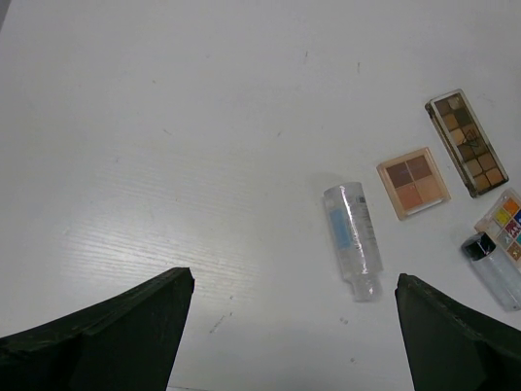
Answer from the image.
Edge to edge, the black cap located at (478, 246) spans 1.2 in.
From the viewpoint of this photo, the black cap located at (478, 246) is 16.3 in away.
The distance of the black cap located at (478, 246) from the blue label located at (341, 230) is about 6.1 in.
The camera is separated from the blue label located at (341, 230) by 15.1 in.
